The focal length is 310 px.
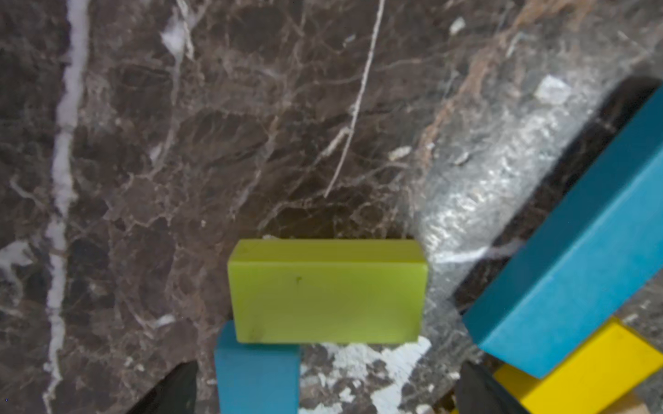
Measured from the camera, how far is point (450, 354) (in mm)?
124

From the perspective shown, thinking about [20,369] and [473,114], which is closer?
[473,114]

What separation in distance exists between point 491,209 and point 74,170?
131 mm

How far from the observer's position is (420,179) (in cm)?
9.6

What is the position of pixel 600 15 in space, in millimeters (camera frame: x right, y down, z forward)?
(69, -46, 81)

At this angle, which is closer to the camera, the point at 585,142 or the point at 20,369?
the point at 585,142

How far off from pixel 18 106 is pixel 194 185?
0.05m

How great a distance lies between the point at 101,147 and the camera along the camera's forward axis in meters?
0.09

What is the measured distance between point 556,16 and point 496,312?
0.265ft

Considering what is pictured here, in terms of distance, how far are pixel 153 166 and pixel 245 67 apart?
0.134 ft

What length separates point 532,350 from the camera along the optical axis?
10.3 cm

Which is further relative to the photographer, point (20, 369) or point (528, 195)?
point (20, 369)

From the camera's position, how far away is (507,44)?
82 millimetres

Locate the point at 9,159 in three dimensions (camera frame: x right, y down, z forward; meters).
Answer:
(-0.099, -0.014, 0.094)

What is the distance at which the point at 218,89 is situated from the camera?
8.6cm

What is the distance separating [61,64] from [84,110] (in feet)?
0.04

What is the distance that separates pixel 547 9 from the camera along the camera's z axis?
80 millimetres

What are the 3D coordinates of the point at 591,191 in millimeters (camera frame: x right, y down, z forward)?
(74, -4, 89)

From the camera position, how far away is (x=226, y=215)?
0.10 metres

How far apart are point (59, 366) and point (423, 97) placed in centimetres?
16.9

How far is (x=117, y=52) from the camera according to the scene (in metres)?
0.08
